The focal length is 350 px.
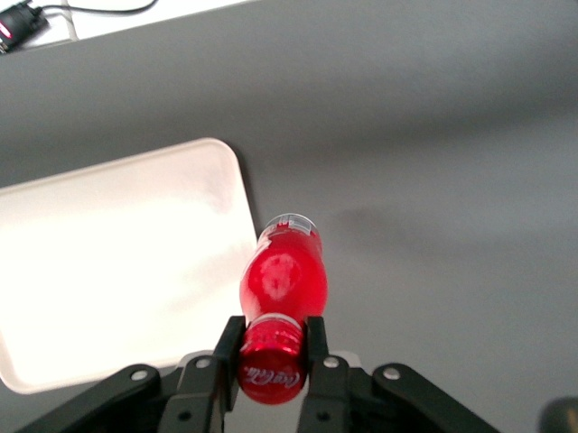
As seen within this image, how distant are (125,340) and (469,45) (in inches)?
22.00

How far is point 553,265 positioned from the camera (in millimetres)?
427

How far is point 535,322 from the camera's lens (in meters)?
0.438

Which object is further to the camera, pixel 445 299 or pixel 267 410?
pixel 267 410

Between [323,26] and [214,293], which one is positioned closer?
[323,26]

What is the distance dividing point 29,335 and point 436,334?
1.745ft

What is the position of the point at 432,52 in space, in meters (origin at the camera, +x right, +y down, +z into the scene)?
(0.161, -0.191, 0.400)

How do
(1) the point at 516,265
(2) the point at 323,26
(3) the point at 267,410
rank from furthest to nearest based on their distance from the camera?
(3) the point at 267,410 → (1) the point at 516,265 → (2) the point at 323,26

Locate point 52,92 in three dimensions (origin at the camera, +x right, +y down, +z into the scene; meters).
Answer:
(-0.289, -0.150, 0.415)

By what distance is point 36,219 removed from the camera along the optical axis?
43.5 cm

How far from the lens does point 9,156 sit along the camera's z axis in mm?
426

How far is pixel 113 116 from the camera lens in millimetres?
418

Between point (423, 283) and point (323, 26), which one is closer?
point (323, 26)

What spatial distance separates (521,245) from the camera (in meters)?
0.425

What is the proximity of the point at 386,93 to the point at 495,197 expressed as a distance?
18.2 centimetres

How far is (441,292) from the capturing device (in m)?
0.436

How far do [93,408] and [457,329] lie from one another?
45.0cm

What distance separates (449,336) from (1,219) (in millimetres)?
589

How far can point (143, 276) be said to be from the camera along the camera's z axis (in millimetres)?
441

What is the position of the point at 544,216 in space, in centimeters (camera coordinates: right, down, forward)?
(30.6, 0.0, 42.0)

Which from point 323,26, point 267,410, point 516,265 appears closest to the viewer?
point 323,26

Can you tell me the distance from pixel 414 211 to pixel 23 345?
0.536 m

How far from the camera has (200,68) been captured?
408 millimetres
